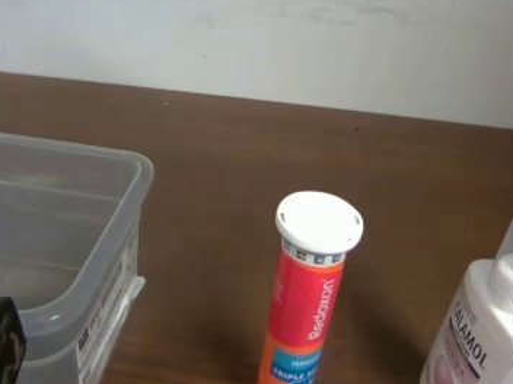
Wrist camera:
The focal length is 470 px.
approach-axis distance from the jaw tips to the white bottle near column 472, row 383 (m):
0.082
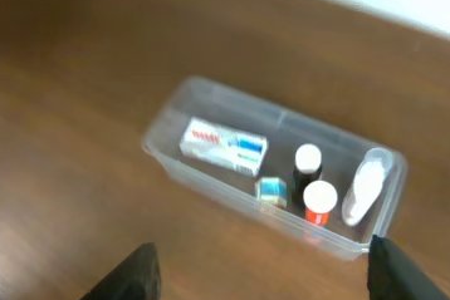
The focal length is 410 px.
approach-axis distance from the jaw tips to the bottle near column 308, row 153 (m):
0.352
